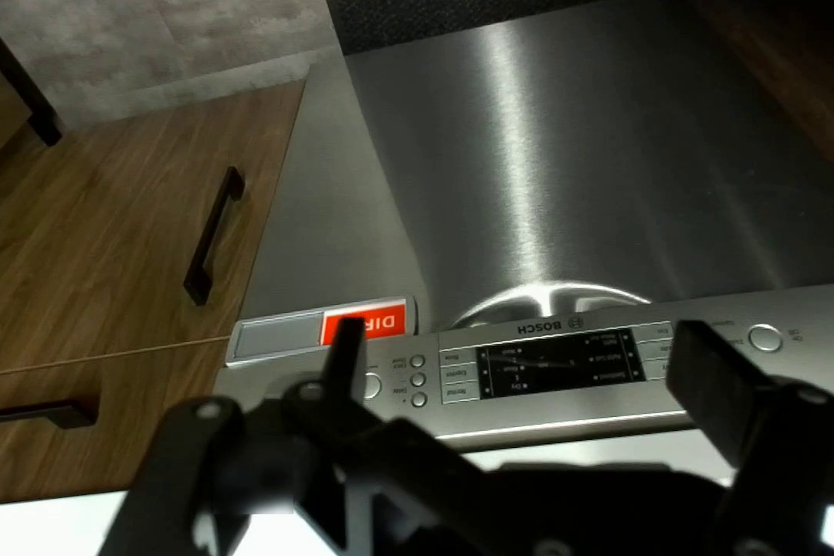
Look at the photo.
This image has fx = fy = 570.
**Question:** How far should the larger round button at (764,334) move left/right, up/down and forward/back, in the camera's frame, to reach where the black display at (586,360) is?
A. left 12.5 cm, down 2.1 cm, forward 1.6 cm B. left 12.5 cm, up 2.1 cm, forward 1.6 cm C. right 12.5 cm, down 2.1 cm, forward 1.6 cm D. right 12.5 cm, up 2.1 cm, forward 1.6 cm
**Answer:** A

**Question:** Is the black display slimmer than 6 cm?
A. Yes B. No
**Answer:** A

